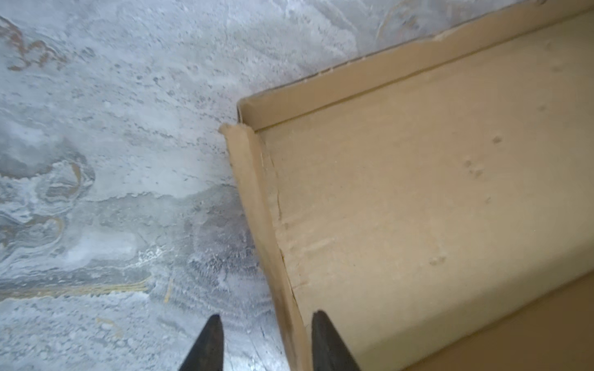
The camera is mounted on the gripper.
How far off is the spot at pixel 220,152 from whoever took this picture, in inches? Number only.
5.8
The spot at pixel 306,352 or the spot at pixel 383,236, farther from camera?
spot at pixel 383,236
How much distance lies between the spot at pixel 360,316 and the open tray near 456,173, point to point, in inches? Number only.
3.9
Could you work out the distance between the spot at pixel 220,152 and the spot at pixel 399,336, in inches? Number only.
5.7
Camera-wise, the spot at pixel 313,141 or the open tray near 456,173, which is closer?
spot at pixel 313,141
Guess how far the spot at pixel 402,77 is from the lens. (Unit: inches) Number only.
6.6
what is distance of the spot at pixel 399,336 to the camera
(Unit: inches) Number only.
6.9
